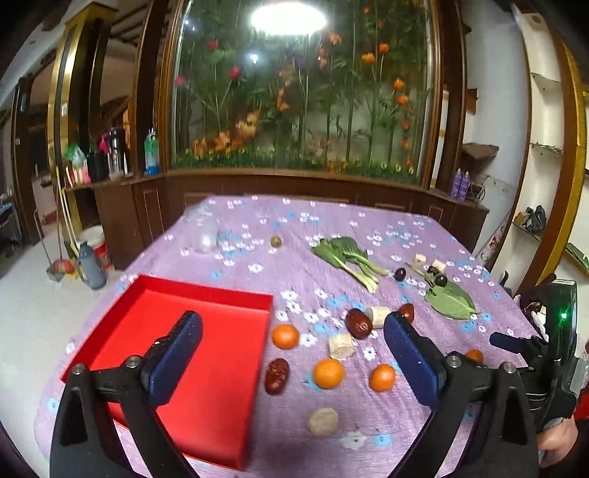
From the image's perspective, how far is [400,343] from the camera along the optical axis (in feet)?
0.28

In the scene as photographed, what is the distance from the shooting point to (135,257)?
139.4cm

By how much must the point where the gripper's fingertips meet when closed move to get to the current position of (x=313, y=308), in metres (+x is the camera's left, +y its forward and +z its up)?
(-0.030, 0.202, -0.057)

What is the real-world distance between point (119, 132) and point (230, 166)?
102.9 cm

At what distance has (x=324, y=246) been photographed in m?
0.47

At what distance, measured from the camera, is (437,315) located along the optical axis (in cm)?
32.3

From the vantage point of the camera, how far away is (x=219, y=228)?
0.55 m

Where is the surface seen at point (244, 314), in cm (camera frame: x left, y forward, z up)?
(7.1, 31.1, -9.6)

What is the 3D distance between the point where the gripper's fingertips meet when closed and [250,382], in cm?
15.3

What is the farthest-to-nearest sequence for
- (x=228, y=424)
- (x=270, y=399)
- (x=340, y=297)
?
(x=340, y=297), (x=270, y=399), (x=228, y=424)

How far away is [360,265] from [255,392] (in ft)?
1.05

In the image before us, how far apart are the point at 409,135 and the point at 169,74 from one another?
1648 millimetres

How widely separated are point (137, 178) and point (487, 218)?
2553mm

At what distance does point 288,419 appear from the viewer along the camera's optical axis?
0.600 ft

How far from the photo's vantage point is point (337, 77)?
1.08 meters

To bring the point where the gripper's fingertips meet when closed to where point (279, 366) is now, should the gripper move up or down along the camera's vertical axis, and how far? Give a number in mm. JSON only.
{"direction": "down", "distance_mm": 93}

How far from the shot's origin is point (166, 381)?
62mm

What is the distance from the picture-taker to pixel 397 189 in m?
1.34

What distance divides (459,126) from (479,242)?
914mm

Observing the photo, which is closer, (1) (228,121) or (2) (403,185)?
(1) (228,121)

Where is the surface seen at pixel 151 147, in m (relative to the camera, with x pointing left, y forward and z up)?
(0.909, 1.129, 0.640)

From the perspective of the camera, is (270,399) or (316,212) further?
(316,212)

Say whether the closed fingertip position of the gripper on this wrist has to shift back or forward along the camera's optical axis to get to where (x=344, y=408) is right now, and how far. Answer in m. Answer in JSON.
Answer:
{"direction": "forward", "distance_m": 0.064}

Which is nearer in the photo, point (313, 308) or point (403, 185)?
point (313, 308)

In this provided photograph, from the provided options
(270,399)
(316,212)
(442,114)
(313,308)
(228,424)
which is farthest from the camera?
(442,114)

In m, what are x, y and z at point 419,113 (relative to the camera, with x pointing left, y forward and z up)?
(-0.864, 1.172, 0.924)

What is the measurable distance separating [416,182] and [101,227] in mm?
2460
